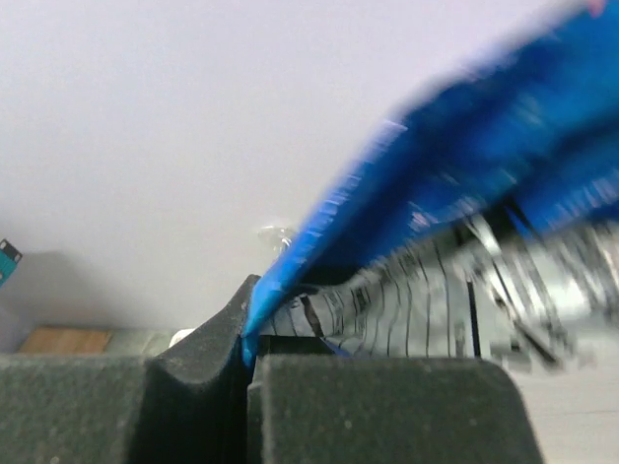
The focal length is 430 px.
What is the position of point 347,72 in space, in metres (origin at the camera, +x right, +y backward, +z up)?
(0.036, -0.414, 0.154)

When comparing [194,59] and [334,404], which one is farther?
[194,59]

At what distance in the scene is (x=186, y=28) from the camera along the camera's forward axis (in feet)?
1.319

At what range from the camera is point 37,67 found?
0.453 meters

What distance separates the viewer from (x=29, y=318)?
92.5cm

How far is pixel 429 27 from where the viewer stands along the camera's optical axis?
0.377 metres

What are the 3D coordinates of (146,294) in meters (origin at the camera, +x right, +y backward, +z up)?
(-0.300, -0.766, -0.114)

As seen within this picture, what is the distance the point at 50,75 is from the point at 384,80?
1.204 feet

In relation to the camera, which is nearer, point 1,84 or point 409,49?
point 409,49

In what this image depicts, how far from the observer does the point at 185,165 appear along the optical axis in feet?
1.723

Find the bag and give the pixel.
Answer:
[485,163]

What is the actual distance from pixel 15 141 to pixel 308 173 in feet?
1.280

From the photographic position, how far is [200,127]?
18.96 inches

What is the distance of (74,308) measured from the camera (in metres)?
0.851

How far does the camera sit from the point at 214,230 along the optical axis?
607 millimetres

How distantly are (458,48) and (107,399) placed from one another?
423mm
